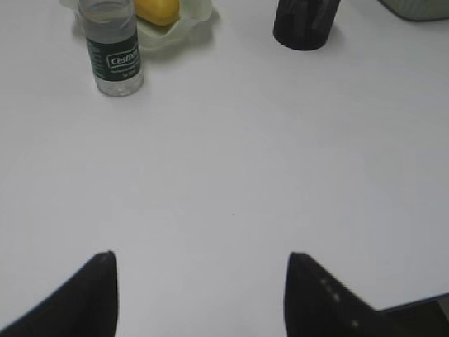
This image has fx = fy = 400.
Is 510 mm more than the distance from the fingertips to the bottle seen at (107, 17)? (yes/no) yes
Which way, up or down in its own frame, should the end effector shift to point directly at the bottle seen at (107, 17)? up
